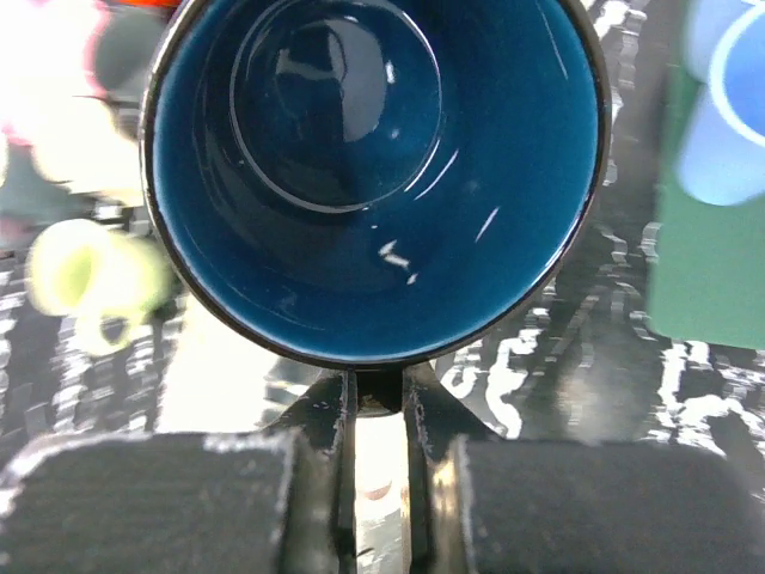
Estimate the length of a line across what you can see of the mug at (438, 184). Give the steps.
Actual size ≈ 8.6 cm
Edge pixels: (144, 184), (597, 184)
Size in pixels = 597 - 144 = 453 px
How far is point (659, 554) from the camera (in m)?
0.029
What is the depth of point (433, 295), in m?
0.120
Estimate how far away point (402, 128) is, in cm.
14.0
